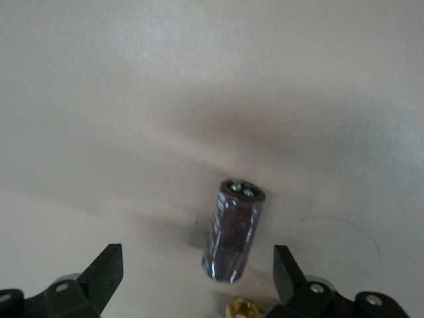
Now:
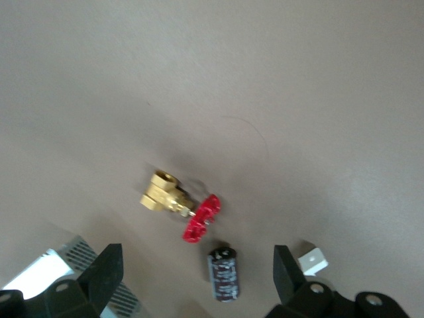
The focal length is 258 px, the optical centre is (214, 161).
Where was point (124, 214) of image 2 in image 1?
out of view
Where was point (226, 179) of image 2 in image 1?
hidden
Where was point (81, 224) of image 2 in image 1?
out of view
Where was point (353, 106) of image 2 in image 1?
out of view
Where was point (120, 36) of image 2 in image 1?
[137, 147]
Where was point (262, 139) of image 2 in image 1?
[367, 237]
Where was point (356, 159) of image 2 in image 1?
out of view
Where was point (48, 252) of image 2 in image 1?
out of view
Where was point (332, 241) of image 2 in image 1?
out of view
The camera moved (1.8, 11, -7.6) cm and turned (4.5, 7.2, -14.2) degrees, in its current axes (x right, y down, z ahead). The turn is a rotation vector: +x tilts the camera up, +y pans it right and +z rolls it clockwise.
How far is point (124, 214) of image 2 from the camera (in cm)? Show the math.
Match in image 1: out of view, so can't triangulate
Estimated depth ≈ 27.9 cm
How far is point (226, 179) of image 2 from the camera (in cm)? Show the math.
Match in image 1: hidden, so can't triangulate
Estimated depth ≈ 26.6 cm
